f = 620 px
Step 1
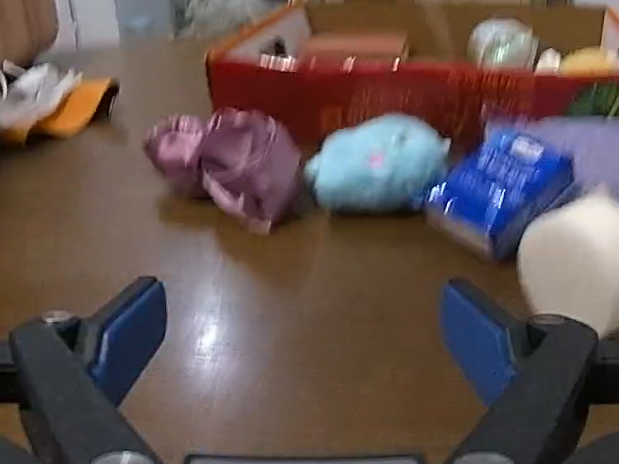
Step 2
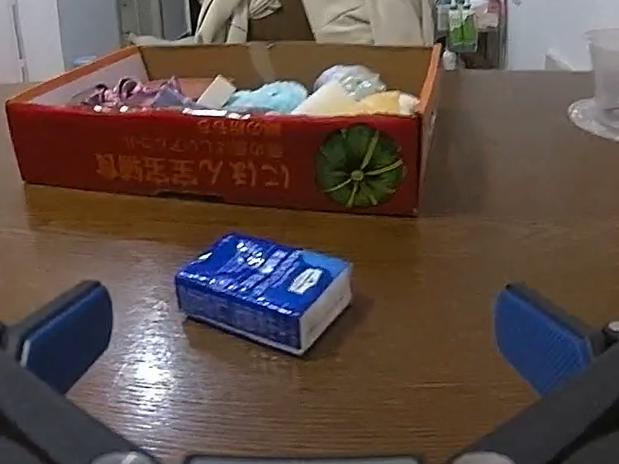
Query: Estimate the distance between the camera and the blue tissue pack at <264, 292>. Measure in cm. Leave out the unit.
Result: 28.6
